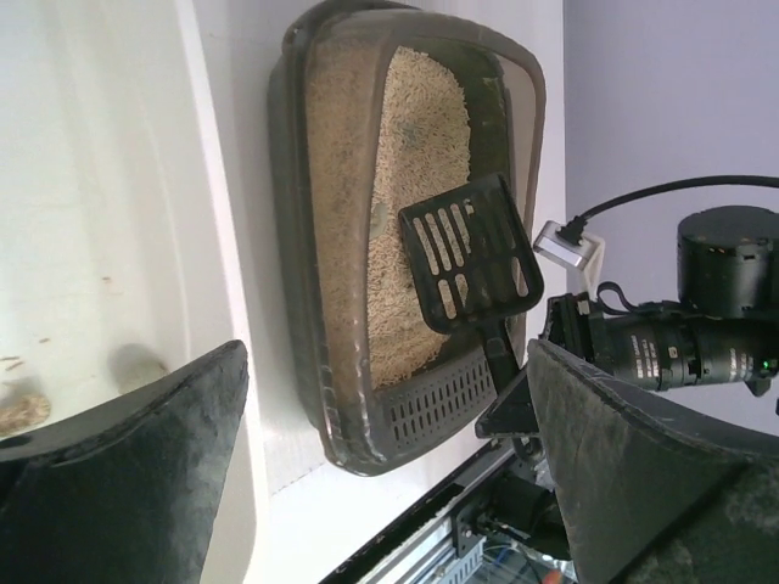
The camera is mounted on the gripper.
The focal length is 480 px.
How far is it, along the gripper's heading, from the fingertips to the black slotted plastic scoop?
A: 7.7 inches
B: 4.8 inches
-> A
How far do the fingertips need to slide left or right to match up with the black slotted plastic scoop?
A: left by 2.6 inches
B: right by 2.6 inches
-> B
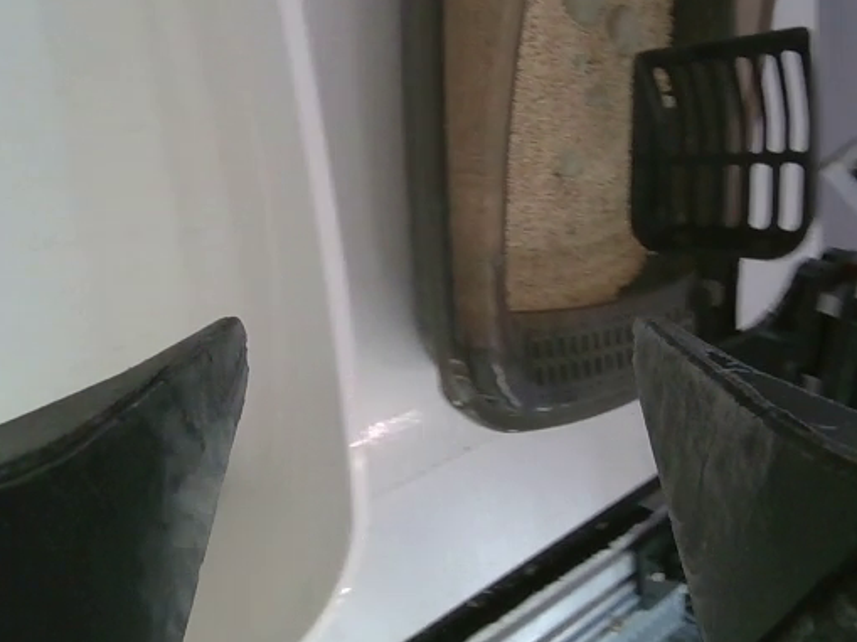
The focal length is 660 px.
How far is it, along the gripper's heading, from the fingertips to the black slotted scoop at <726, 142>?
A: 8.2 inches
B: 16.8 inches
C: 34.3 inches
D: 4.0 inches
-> A
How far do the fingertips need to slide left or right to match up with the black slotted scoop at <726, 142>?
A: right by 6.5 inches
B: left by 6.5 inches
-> A
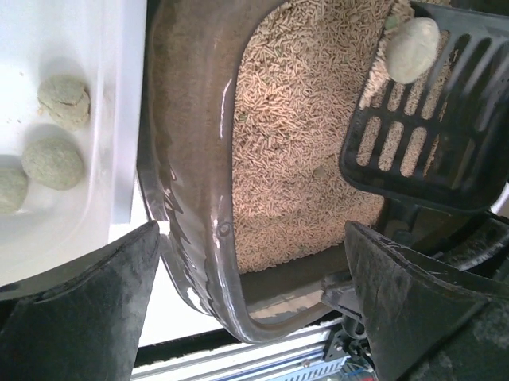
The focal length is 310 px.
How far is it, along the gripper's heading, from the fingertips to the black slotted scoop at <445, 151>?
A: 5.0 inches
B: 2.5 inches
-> B
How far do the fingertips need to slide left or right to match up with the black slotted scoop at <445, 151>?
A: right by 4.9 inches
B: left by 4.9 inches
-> A
